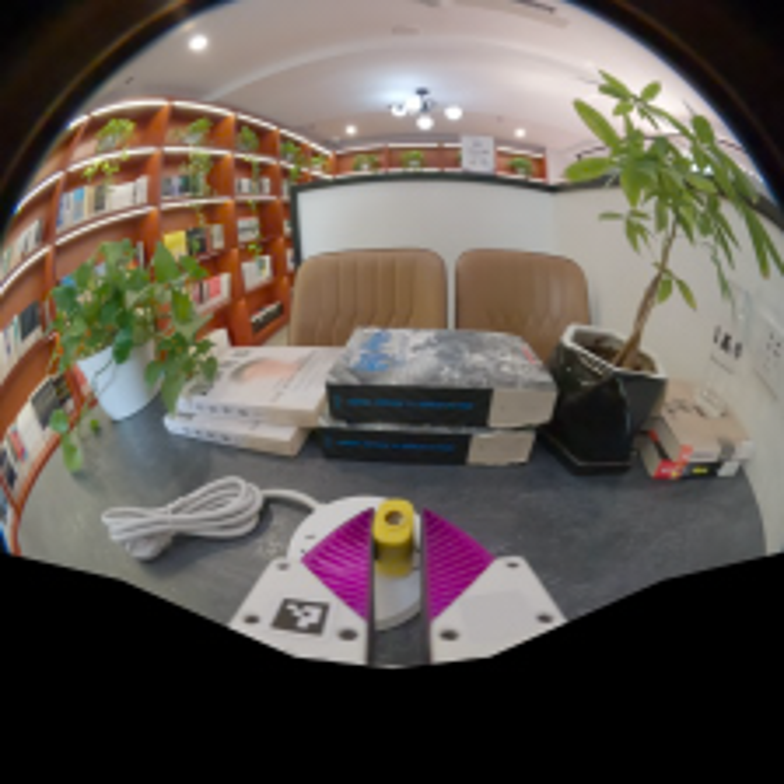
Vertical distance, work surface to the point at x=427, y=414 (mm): 57
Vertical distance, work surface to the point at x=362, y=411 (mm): 59
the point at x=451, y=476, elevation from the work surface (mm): 0
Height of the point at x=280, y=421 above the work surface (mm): 34
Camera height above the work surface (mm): 212
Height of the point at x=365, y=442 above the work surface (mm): 26
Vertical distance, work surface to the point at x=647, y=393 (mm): 100
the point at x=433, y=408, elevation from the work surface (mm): 63
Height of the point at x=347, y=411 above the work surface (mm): 58
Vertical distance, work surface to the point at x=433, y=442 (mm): 29
